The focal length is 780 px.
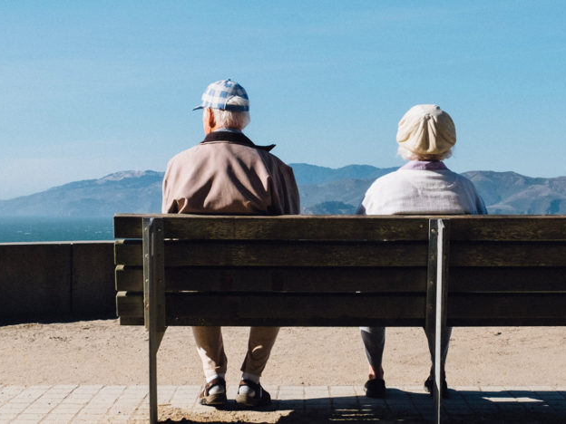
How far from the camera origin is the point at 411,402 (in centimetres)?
420

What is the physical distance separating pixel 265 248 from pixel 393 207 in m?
0.94

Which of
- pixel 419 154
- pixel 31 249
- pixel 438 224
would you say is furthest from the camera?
pixel 31 249

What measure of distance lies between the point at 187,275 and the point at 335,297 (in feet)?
2.15

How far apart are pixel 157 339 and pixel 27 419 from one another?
3.09ft

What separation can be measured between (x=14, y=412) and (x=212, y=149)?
1.69 metres

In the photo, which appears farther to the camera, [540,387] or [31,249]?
[31,249]

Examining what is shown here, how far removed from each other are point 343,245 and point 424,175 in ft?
3.03

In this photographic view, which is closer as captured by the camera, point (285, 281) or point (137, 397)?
point (285, 281)

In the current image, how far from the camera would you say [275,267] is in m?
3.43

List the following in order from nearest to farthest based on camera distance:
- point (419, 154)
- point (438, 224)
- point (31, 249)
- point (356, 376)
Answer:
point (438, 224), point (419, 154), point (356, 376), point (31, 249)

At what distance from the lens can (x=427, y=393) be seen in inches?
175

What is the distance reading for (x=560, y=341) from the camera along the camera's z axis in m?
6.68

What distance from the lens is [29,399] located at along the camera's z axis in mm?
4339

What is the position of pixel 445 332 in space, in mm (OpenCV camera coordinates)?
(814, 606, 3885)

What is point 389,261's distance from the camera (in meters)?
3.39

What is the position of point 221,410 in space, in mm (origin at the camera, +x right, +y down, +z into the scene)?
(-316, 1032, 4085)

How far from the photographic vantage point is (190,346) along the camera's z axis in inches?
258

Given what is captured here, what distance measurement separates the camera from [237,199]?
3923 mm

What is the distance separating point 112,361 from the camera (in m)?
6.01

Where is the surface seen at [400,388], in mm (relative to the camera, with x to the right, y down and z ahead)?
(696, 1045, 4615)

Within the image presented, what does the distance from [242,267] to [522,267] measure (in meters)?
1.23

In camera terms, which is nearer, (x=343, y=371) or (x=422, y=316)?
(x=422, y=316)
